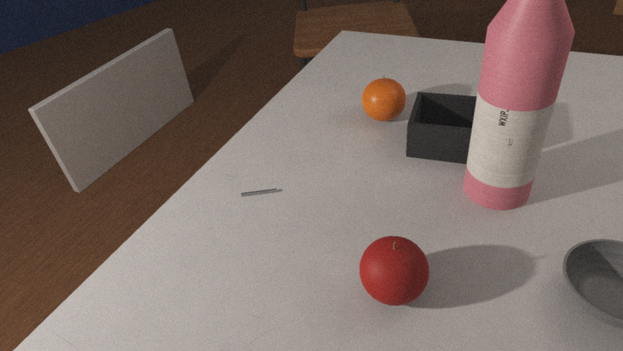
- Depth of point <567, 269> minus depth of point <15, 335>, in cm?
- Approx. -81cm
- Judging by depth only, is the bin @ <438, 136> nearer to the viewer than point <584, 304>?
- No
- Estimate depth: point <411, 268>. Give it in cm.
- Approx. 47cm
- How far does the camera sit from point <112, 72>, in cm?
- Approx. 182cm
